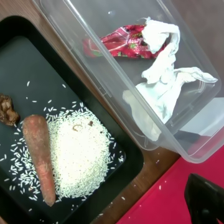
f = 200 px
Q: Please estimate how far the small brown food scrap at (4,109) lies ahead of the gripper tips along its pointing axis.
[a] 110mm [b] 168mm
A: b
Q: What's the hand-relative offset to the small red wrapper at (116,45)?
[a] left by 43mm / up by 29mm / forward by 248mm [b] right by 43mm / up by 29mm / forward by 248mm [c] right by 43mm / down by 29mm / forward by 248mm [d] left by 43mm / down by 29mm / forward by 248mm
A: b
Q: Measure the sideways offset of the carrot-like stick at (40,155) from the jaws.
[a] right by 62mm [b] left by 62mm
A: b
Q: What's the approach-axis offset to the carrot-like stick at (40,155) from the fingertips?
[a] 71mm [b] 553mm [c] 141mm [d] 279mm
A: c
